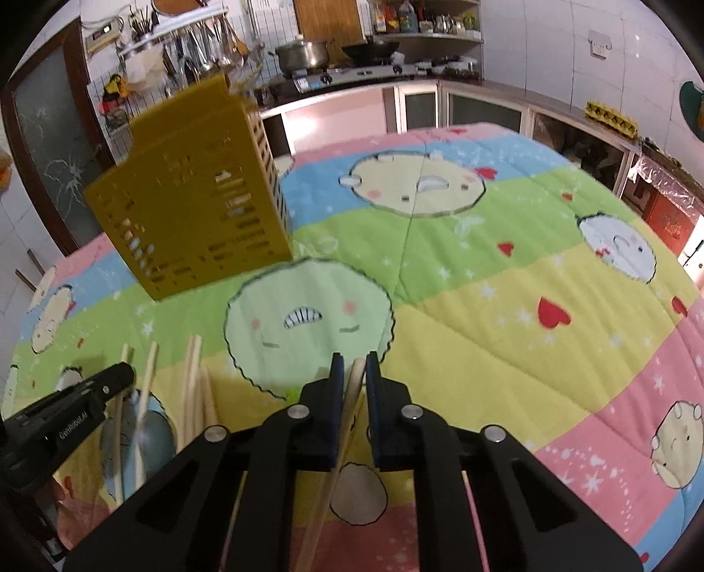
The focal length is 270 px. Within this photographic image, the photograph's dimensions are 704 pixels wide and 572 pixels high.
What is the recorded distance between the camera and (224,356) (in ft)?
0.530

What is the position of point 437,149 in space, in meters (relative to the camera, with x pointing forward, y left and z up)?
(0.309, -0.110, 0.182)

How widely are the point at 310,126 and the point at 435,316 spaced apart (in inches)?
44.26

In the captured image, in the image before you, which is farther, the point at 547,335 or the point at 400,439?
the point at 547,335

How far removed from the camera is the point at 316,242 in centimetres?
22.3

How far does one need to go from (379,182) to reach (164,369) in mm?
264

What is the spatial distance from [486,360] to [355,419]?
0.079m

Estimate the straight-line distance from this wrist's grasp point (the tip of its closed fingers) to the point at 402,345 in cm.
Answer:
3.6

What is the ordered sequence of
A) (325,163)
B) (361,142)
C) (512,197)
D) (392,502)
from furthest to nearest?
(361,142), (325,163), (512,197), (392,502)

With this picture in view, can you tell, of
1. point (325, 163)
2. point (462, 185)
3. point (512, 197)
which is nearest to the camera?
point (512, 197)

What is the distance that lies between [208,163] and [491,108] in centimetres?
138.4

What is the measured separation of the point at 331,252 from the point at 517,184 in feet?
0.698

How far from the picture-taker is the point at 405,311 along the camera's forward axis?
16.7cm

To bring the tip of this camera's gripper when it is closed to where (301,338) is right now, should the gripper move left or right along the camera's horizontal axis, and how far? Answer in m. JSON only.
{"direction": "left", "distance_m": 0.033}

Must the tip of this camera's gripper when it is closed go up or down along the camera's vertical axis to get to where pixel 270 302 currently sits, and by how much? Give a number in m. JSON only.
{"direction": "up", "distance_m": 0.027}

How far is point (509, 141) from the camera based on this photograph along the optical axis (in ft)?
1.016

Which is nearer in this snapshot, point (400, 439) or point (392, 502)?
point (400, 439)

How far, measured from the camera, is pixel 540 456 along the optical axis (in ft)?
0.306

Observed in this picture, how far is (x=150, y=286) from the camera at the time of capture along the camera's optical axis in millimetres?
199

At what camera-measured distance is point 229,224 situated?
18.2 centimetres

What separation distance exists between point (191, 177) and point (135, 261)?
9.8cm

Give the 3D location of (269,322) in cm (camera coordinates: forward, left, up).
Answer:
(17.4, 5.6, -2.2)

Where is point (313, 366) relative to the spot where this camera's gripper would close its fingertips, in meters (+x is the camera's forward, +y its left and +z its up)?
(0.022, 0.024, -0.008)

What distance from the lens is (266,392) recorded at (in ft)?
0.470

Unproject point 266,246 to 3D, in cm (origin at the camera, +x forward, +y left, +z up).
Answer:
(20.3, 6.7, 3.3)

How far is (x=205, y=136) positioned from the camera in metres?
0.133

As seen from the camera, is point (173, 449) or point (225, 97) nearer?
point (173, 449)
